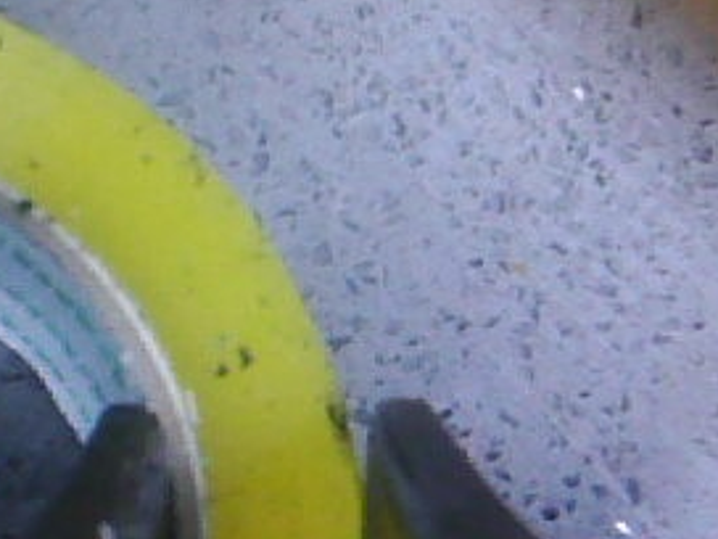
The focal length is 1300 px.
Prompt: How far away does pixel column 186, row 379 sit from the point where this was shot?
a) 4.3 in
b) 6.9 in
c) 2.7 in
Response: a

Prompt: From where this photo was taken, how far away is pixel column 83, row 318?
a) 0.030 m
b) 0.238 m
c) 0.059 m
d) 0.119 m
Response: d

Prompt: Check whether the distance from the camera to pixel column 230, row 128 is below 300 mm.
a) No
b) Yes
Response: b

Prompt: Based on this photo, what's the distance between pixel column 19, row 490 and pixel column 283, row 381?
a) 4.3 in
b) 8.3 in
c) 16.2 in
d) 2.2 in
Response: d

